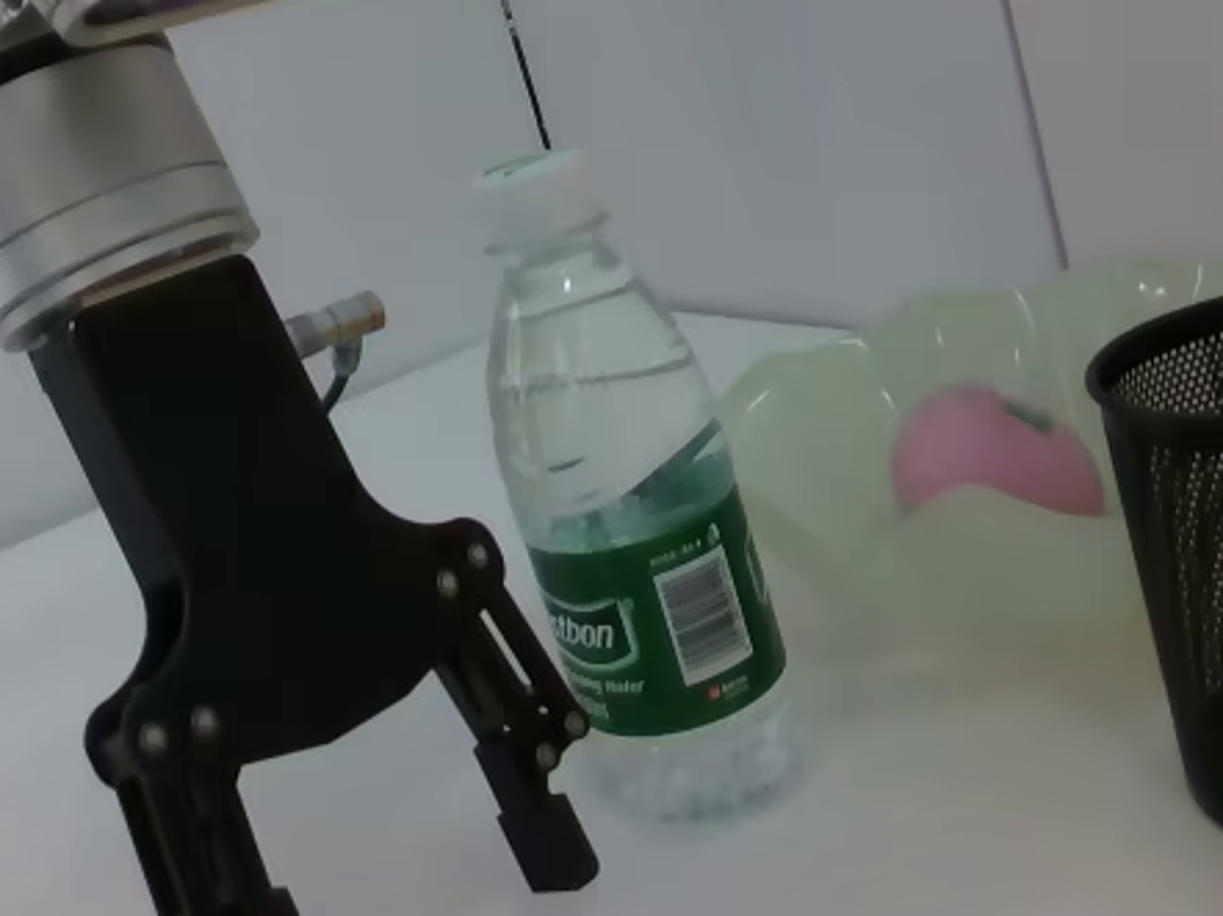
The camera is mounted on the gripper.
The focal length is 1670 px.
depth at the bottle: 0.429 meters
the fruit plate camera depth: 0.467 meters
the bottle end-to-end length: 0.181 meters
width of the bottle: 0.059 meters
